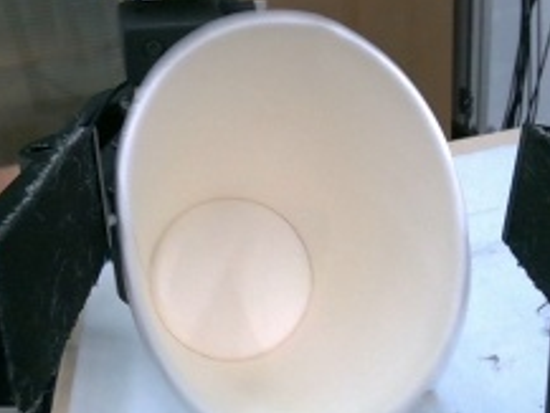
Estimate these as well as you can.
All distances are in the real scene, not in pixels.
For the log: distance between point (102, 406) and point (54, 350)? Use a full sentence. The Euclidean distance from point (102, 406) to point (54, 350) measures 27.9 cm.
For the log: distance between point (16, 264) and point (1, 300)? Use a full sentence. The Euclidean distance from point (16, 264) to point (1, 300) measures 0.6 cm.
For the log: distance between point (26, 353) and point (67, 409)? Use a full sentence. The Euclidean distance from point (26, 353) to point (67, 409) measures 29.8 cm.
